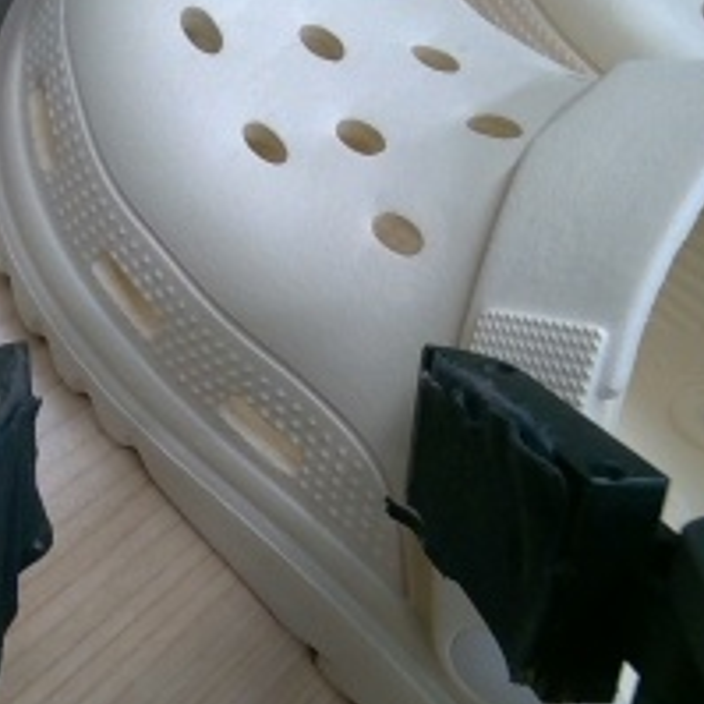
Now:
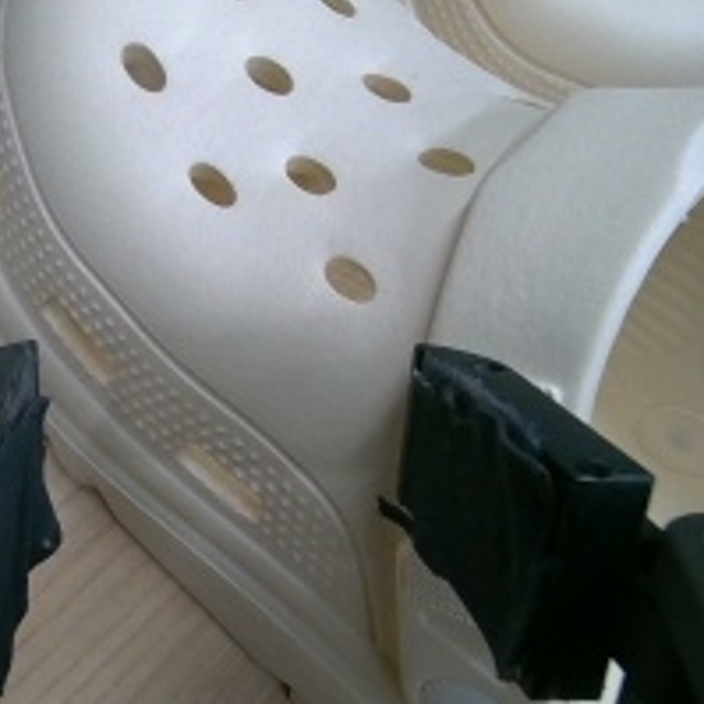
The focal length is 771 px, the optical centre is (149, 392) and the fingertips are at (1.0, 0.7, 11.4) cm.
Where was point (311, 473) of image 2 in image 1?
[353, 423]
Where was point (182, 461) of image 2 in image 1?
[223, 415]
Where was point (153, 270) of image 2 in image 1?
[206, 222]
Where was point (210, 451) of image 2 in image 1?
[252, 403]
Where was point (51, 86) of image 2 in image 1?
[116, 43]
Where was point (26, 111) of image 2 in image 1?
[85, 70]
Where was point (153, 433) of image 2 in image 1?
[196, 387]
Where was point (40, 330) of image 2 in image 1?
[88, 285]
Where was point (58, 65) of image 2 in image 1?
[118, 26]
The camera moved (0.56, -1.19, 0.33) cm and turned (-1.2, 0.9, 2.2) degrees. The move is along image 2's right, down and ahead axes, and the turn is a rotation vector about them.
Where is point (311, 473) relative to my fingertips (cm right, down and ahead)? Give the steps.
In image 1: (353, 423)
Lens distortion: small
Without the rotation = (353, 423) rotated by (1.2, -0.9, -2.2) degrees = (341, 399)
Shift in y = 399 - 473 = -74 px
Pixels from centre = 399 - 392 = 7 px
Depth = (focal length * move down - pixels from centre * move ahead) / shift = (771 * (-1.19) - 7 * 0.33) / (-74) = (-917.49 - 2.31) / (-74) = -919.8 / (-74) = 12.4 cm
Right of the camera = (x - centre x) * depth / focal length = (311 - 149) * 12.4 / 771 = 2.6 cm
Down from the camera = (y - centre y) * depth / focal length = (473 - 392) * 12.4 / 771 = 1.3 cm
From the fingertips = (right, down, depth) - fingertips = (2.6, 1.3, 12.4) - (1.0, 0.7, 11.4) = (1.6, 0.6, 1.0) cm
Would the fingertips close on that exact spot? maybe
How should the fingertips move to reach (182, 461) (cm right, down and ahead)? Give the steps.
In image 1: (223, 415)
Lens distortion: small
Without the rotation = (223, 415) rotated by (1.2, -0.9, -2.2) degrees = (211, 396)
Shift in y = 396 - 461 = -65 px
Pixels from centre = 396 - 392 = 4 px
Depth = (focal length * move down - pixels from centre * move ahead) / shift = (771 * (-1.19) - 4 * 0.33) / (-65) = (-917.49 - 1.32) / (-65) = -918.81 / (-65) = 14.1 cm
Right of the camera = (x - centre x) * depth / focal length = (182 - 149) * 14.1 / 771 = 0.6 cm
Down from the camera = (y - centre y) * depth / focal length = (461 - 392) * 14.1 / 771 = 1.3 cm
From the fingertips = (right, down, depth) - fingertips = (0.6, 1.3, 14.1) - (1.0, 0.7, 11.4) = (-0.4, 0.6, 2.7) cm
Would the fingertips close on that exact spot? no
